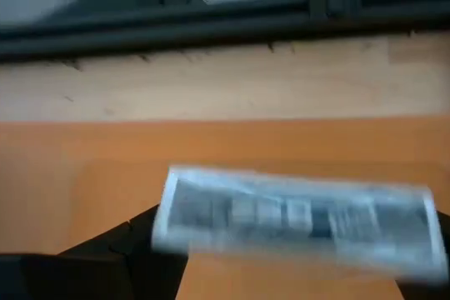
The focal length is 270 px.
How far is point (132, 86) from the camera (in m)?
0.17
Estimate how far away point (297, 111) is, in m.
0.15
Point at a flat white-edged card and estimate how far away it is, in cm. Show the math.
Pixel: (298, 218)
Opposite edges: (161, 202), (441, 237)
Apparent span = √((441 - 161)² + (237 - 202)²) = 282 px
Physical span ≈ 7.4 cm
Depth = focal length · physical span / apparent span = 270 · 7.4 / 282 = 7.1 cm
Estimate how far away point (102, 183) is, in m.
0.17
